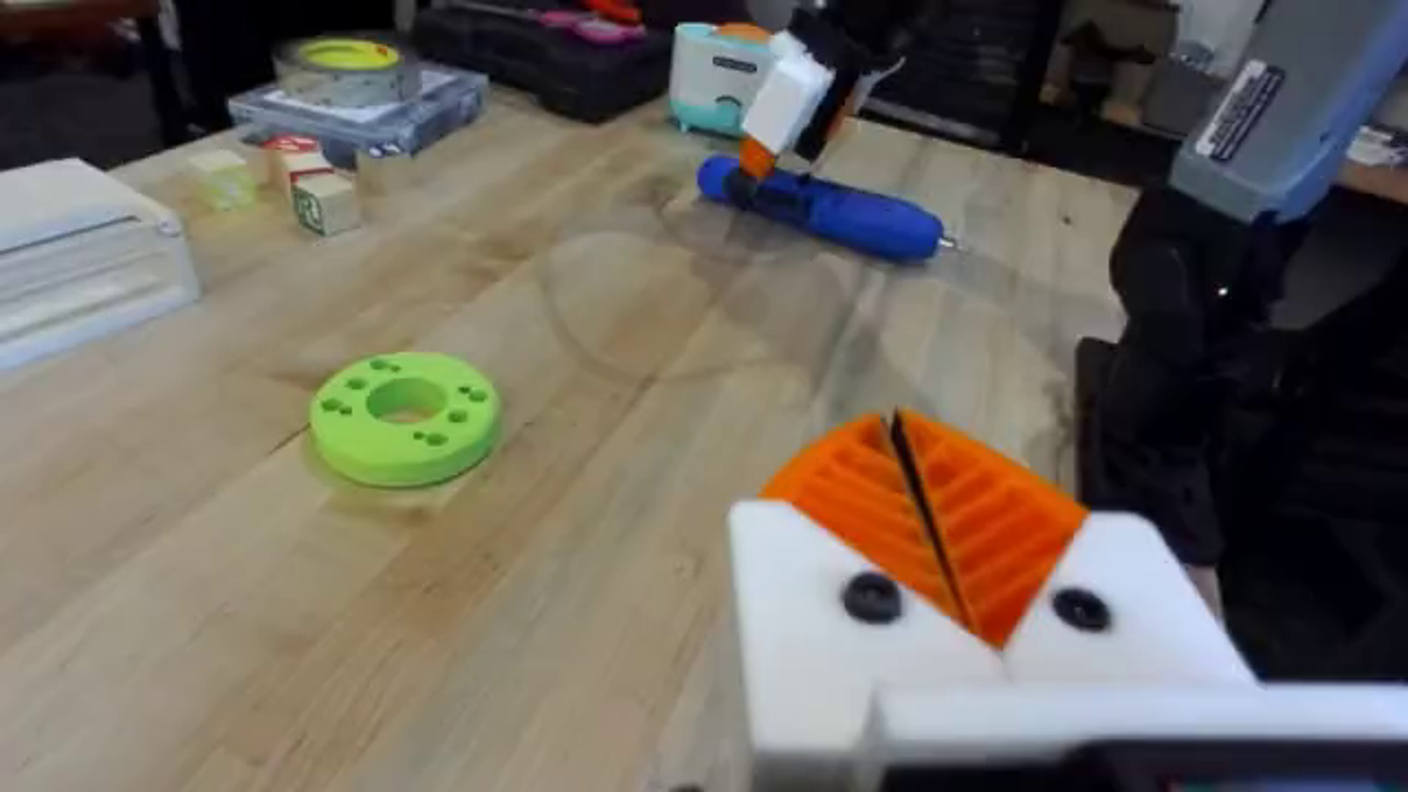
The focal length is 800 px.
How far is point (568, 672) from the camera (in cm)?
31.4
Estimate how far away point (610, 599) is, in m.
0.344
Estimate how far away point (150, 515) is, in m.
0.346
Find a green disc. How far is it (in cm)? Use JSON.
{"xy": [403, 410], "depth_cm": 41.7}
